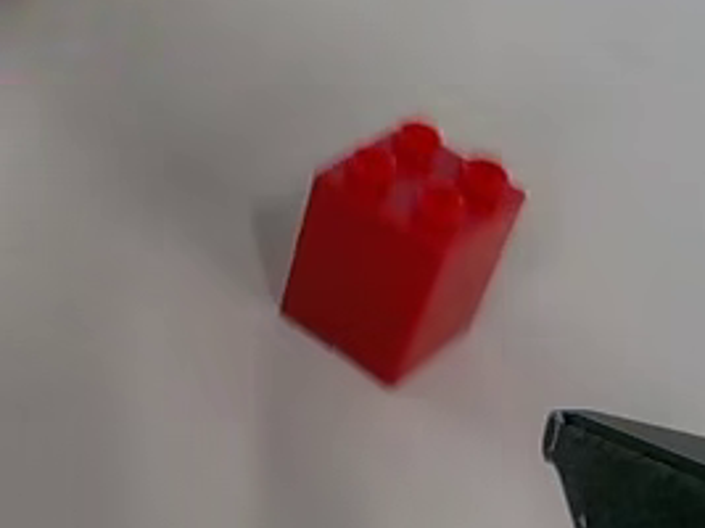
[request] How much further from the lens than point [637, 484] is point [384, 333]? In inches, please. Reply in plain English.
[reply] The camera's distance to point [384, 333] is greater than its distance to point [637, 484] by 4.8 inches.
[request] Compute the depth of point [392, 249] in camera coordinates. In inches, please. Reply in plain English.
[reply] The distance from the camera to point [392, 249] is 8.0 inches.
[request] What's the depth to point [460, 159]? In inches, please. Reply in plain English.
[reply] From the viewpoint of this photo, point [460, 159] is 8.6 inches away.
